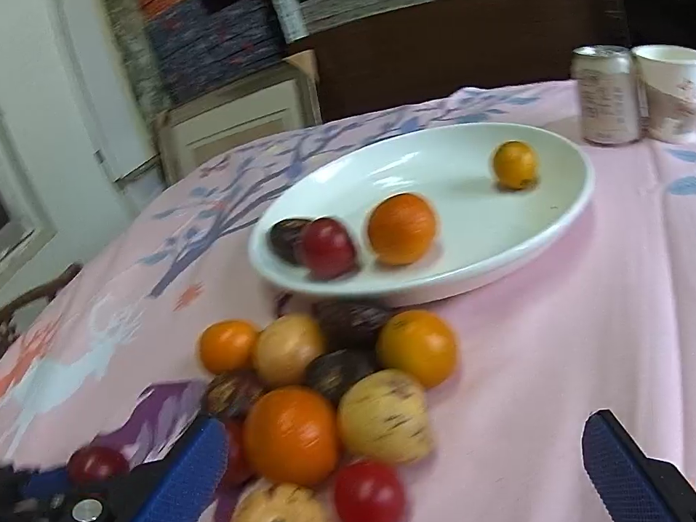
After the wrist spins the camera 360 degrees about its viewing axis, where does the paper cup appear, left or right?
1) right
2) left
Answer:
1
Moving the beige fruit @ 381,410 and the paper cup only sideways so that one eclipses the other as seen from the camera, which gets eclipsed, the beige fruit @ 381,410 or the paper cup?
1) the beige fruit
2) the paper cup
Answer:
2
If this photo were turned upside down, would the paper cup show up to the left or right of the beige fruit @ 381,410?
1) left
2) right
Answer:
1
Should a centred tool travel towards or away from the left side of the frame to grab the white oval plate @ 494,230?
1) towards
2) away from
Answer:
2
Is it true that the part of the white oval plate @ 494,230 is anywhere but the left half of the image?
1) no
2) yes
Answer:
2
